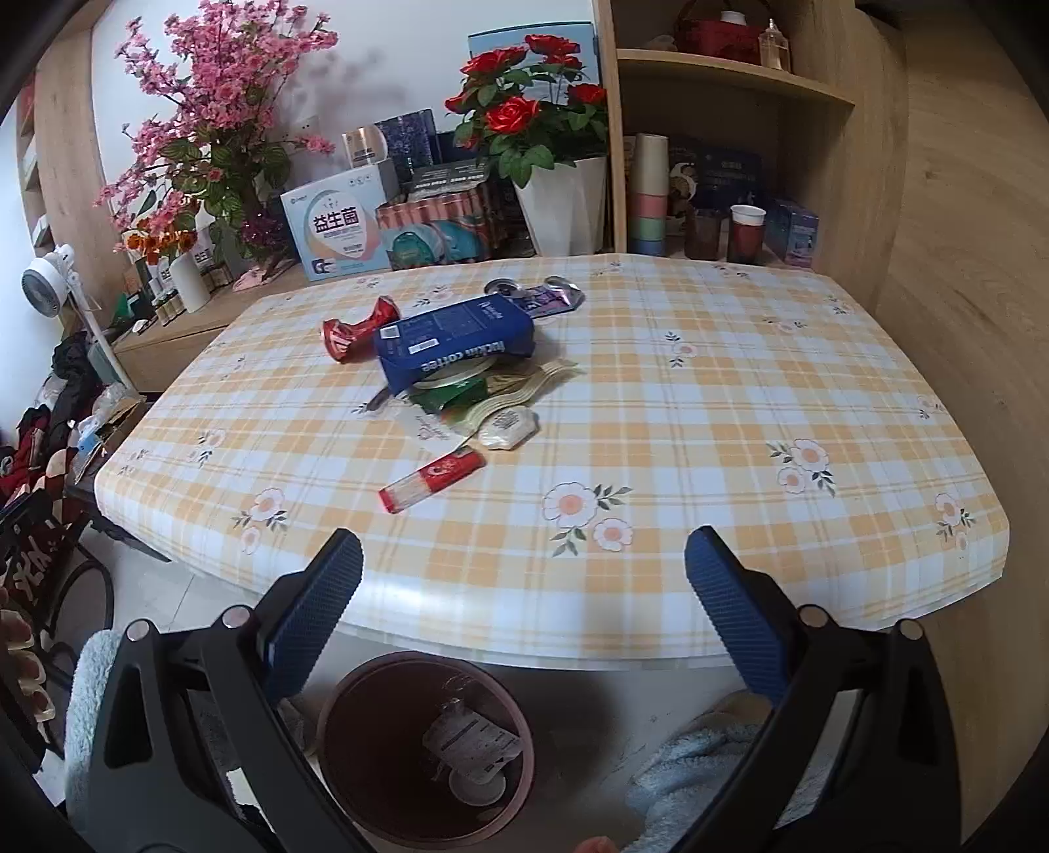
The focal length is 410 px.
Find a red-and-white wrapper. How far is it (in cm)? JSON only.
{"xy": [431, 481], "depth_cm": 30.4}
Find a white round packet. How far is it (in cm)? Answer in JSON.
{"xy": [507, 428], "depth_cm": 33.0}
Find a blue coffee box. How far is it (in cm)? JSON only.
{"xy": [457, 342], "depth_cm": 36.1}
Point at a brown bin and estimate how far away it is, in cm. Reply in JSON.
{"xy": [425, 745], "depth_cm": 48.0}
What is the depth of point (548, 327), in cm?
46.9
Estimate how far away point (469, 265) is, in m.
0.655
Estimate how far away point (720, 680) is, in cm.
54.2
